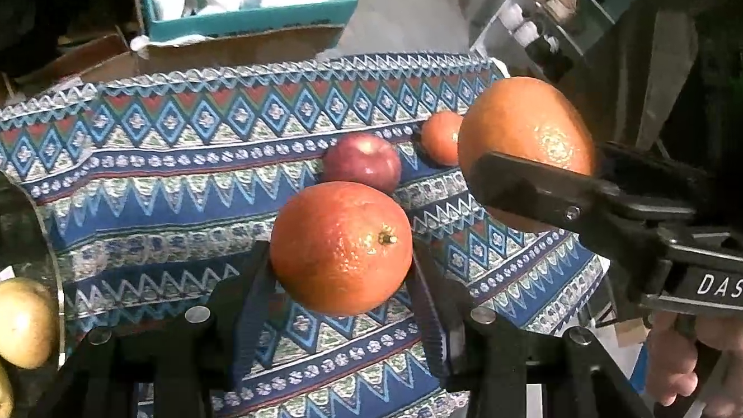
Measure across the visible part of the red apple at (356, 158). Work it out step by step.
Real size ≈ 6.9 cm
Edge pixels: (326, 153), (401, 167)
Apparent size = √((401 - 326)² + (167 - 153)²) = 76 px
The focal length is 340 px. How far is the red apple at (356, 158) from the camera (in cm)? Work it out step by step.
Depth = focal length × real size / apparent size = 340 × 6.9 / 76 = 30.9 cm
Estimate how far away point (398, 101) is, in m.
0.426
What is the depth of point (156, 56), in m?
0.434
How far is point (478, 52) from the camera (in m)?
1.276
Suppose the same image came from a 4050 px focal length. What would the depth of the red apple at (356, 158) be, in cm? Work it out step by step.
Depth = focal length × real size / apparent size = 4050 × 6.9 / 76 = 367.7 cm
